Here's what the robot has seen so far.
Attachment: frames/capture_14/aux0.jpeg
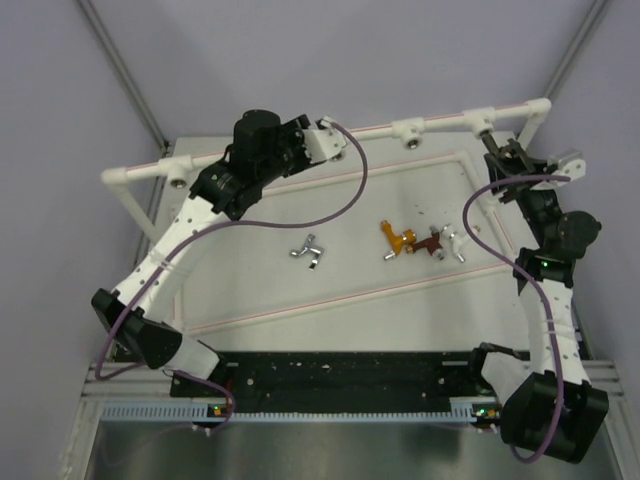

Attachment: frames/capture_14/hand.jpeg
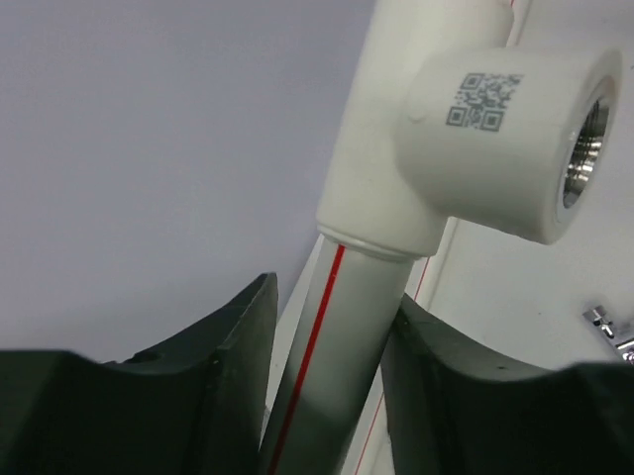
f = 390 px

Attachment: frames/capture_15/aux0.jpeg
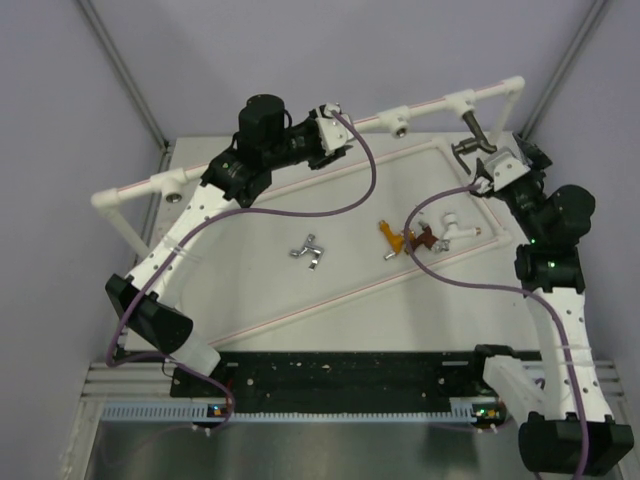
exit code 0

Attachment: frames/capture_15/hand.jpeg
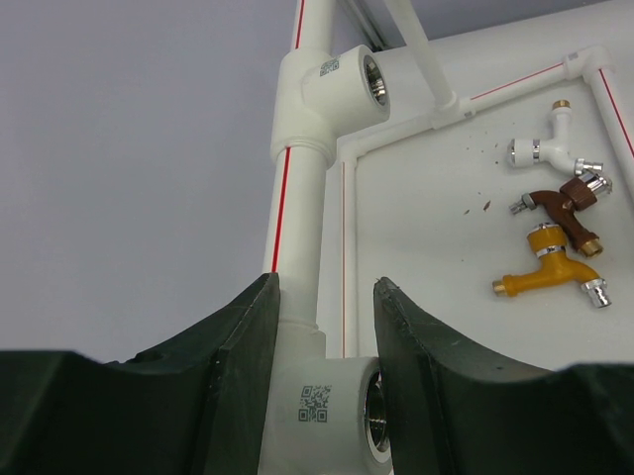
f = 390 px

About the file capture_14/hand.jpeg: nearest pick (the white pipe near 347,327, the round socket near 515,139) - The round socket
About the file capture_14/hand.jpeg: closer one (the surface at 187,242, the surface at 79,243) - The surface at 79,243
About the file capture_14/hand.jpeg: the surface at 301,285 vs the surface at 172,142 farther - The surface at 301,285
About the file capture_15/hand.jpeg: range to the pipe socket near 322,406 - 12 cm
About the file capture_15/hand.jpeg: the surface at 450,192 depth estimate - 57 cm
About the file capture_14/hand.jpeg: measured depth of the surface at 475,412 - 5 cm
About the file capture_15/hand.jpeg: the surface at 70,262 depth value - 44 cm
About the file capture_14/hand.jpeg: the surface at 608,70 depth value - 8 cm
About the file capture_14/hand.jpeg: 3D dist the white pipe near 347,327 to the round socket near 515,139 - 6 cm
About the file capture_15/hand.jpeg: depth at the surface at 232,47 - 58 cm
